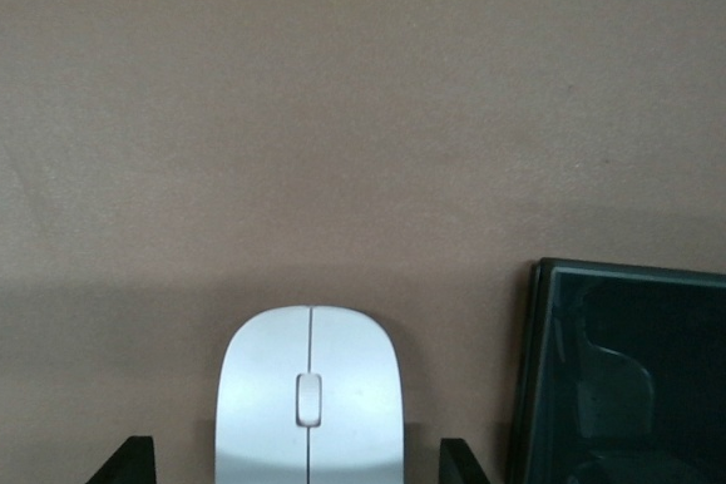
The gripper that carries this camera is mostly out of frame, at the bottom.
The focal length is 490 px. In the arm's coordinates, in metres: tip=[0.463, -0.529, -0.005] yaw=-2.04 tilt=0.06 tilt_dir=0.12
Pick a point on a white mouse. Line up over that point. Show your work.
White mouse: pixel (309, 438)
Going straight down, the gripper lands at: (298, 476)
Error right in the image ≈ 0.006 m
Error up in the image ≈ 0.021 m
Image right, in the arm's axes = (cos(yaw), sin(yaw)) = (cos(-2.04), sin(-2.04)) = (-0.452, -0.892)
Image up, in the arm's axes = (-sin(yaw), cos(yaw)) = (0.892, -0.452)
Move = error right · image right + error up · image up = 0.006 · (-0.452, -0.892) + 0.021 · (0.892, -0.452) = (0.016, -0.015) m
Goal = tip + move = (0.463, -0.529) + (0.016, -0.015) = (0.479, -0.544) m
Length of the move = √(0.016² + (-0.015)²) = 0.022 m
Lined up to begin with (within 0.02 m)? 0.022 ≥ 0.02, so no
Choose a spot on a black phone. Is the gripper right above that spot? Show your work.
Black phone: pixel (626, 400)
Going straight down, the gripper lands at: (298, 476)
Error right in the image ≈ 0.102 m
Error up in the image ≈ 0.028 m
Image right, in the arm's axes = (cos(yaw), sin(yaw)) = (cos(-2.04), sin(-2.04)) = (-0.452, -0.892)
Image up, in the arm's axes = (-sin(yaw), cos(yaw)) = (0.892, -0.452)
Move = error right · image right + error up · image up = 0.102 · (-0.452, -0.892) + 0.028 · (0.892, -0.452) = (-0.021, -0.104) m
Goal = tip + move = (0.463, -0.529) + (-0.021, -0.104) = (0.442, -0.633) m
Length of the move = √((-0.021)² + (-0.104)²) = 0.106 m
Lined up (within 0.02 m)? 0.106 ≥ 0.02, so no
